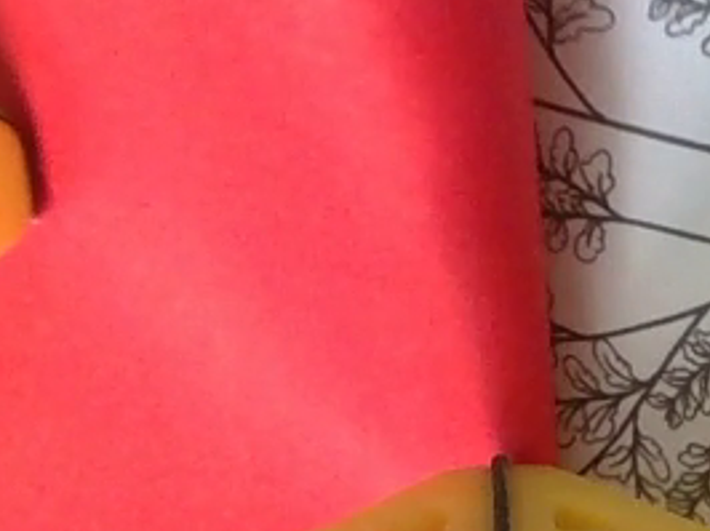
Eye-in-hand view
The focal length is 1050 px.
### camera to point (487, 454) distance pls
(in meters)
approximately 0.10 meters

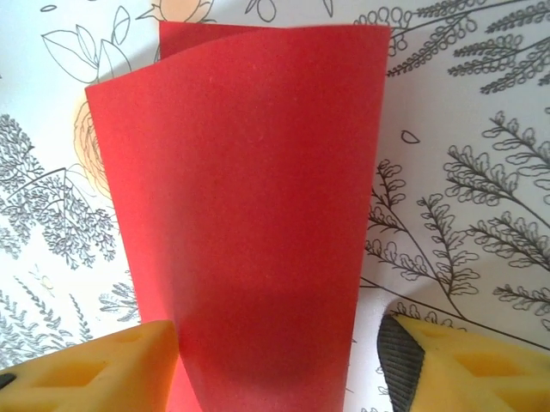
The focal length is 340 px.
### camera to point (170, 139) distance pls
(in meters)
approximately 0.09 meters

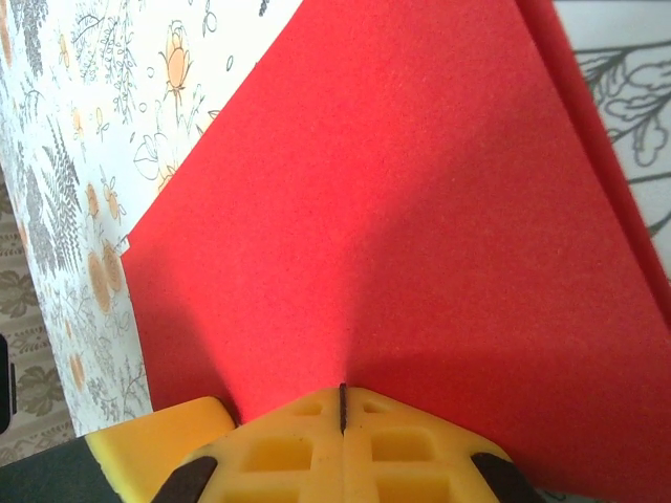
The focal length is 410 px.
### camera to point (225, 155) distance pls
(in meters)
approximately 0.11 meters

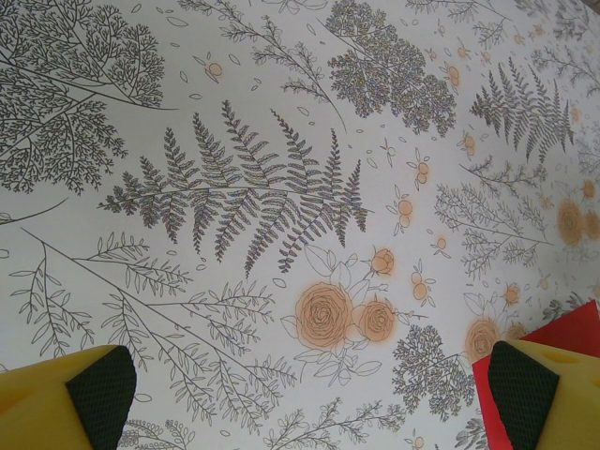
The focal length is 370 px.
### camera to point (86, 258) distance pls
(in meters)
approximately 0.17 meters

